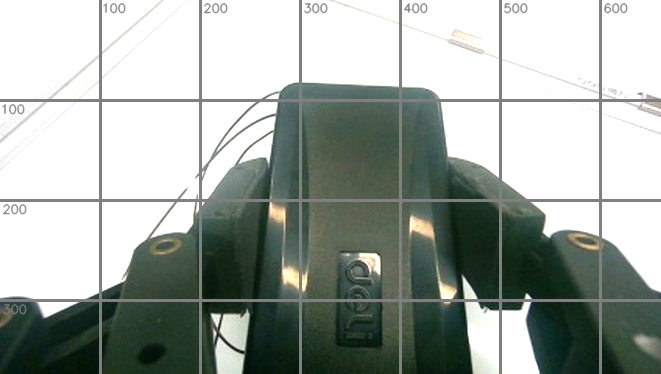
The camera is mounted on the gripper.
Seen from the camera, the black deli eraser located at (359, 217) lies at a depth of 3.2 inches.
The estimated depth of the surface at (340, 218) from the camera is 3.2 inches.
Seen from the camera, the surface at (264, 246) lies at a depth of 3.1 inches.
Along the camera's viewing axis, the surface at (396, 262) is 3.0 inches out.
